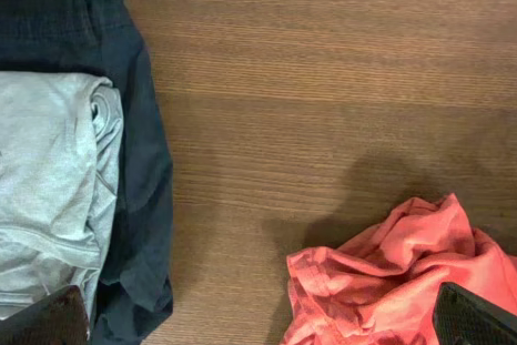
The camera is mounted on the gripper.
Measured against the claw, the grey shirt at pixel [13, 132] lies left.
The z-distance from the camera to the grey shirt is 29.4 cm.
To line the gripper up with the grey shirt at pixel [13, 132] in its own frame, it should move 20.5 cm left and 2.5 cm down.
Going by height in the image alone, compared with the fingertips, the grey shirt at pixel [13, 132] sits higher.
